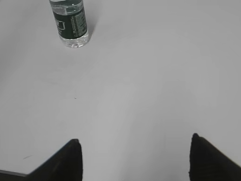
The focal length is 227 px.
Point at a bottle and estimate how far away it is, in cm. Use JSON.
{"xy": [71, 23], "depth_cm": 41.2}
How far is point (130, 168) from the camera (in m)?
0.343
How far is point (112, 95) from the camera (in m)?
0.417
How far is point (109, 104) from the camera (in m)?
0.405
